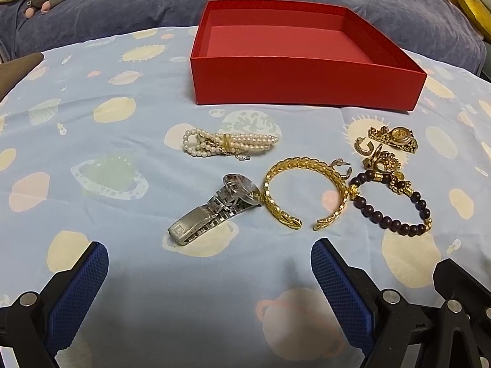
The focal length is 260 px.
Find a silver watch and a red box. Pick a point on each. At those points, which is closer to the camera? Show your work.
Silver watch: at (238, 194), depth ≈ 15.2 cm
Red box: at (301, 68), depth ≈ 19.9 cm
Comparison: 15.2 < 19.9
Closer to the camera: silver watch
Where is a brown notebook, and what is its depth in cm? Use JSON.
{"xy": [1, 79], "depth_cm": 32.2}
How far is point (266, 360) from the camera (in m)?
0.10
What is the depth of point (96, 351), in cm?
10.5
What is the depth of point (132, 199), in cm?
17.1
